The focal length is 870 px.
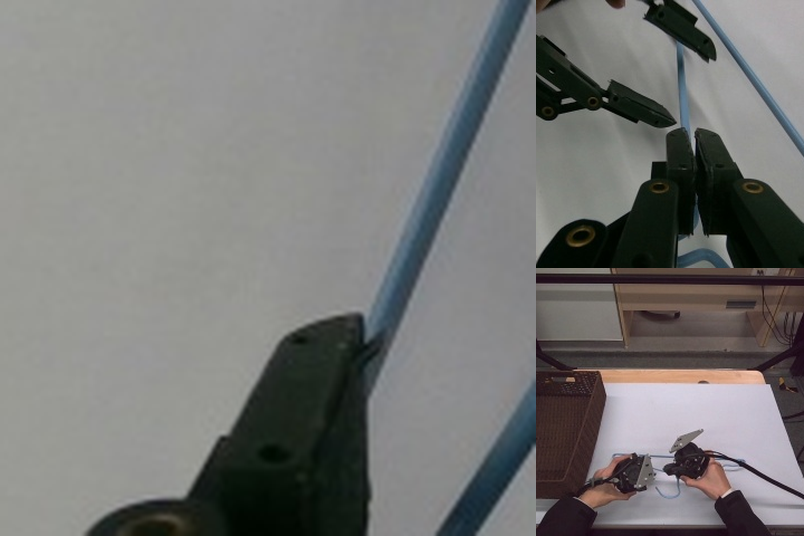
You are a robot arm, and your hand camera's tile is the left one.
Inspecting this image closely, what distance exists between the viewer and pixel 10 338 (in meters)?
0.239

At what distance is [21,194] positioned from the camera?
0.260 metres

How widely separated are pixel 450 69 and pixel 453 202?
31 mm

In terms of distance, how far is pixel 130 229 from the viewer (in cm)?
22.5

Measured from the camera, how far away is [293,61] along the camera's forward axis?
21.0cm

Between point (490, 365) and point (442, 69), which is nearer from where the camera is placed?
point (490, 365)

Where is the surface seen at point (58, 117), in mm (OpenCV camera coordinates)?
(-57, -41, 263)

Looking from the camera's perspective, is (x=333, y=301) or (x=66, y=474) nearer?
(x=333, y=301)

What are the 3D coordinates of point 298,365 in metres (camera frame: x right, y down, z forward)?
(0.003, 0.010, 0.092)

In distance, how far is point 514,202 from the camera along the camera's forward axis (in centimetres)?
15.8

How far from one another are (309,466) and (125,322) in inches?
5.66

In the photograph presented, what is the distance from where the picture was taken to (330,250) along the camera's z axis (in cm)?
18.2

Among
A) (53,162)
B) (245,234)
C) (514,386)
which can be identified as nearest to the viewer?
(514,386)

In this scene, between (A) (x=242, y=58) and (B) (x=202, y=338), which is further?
(A) (x=242, y=58)

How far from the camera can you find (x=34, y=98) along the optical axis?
27.5 cm

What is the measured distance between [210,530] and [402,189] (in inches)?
4.59

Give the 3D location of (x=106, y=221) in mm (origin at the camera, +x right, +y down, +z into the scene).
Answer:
(-39, -11, 232)

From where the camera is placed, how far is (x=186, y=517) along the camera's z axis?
72 millimetres

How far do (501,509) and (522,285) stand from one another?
0.131 ft

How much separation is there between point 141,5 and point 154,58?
0.071 ft

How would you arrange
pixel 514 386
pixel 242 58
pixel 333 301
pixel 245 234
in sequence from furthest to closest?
pixel 242 58
pixel 245 234
pixel 333 301
pixel 514 386

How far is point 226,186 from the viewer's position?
0.685 feet

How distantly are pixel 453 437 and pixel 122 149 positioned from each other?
0.129 m
